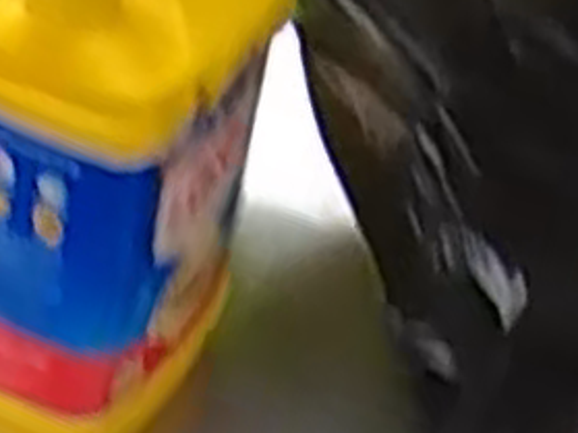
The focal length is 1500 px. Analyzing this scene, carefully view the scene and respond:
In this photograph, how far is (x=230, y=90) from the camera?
589 mm

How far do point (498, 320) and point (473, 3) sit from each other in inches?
5.31

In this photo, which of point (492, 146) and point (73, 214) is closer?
point (73, 214)

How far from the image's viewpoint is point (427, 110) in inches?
26.34

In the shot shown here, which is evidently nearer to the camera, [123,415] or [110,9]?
[110,9]

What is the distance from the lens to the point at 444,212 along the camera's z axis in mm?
676

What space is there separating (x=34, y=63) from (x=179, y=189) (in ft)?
0.274

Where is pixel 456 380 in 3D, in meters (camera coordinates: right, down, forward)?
(0.071, 0.070, 0.662)

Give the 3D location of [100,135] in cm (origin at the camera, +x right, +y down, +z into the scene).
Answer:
(-6.7, -2.9, 53.2)

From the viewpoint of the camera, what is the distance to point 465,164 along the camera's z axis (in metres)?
0.660

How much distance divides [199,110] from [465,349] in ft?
0.593

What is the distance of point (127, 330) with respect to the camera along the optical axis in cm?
58.8

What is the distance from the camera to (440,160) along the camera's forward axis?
0.672 metres

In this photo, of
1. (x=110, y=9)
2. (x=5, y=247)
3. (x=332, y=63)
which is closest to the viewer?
(x=110, y=9)

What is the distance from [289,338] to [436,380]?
0.223m

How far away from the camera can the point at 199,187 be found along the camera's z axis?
60.8 cm

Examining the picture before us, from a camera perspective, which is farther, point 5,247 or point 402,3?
point 402,3

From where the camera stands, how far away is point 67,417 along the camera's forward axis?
61.8 cm

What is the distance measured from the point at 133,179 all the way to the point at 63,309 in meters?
0.068

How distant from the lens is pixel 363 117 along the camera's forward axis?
2.316 ft

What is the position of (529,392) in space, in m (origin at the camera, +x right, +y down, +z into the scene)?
(0.096, 0.071, 0.634)

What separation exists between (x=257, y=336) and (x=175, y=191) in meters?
0.320

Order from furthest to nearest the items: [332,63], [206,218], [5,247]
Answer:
[332,63], [206,218], [5,247]
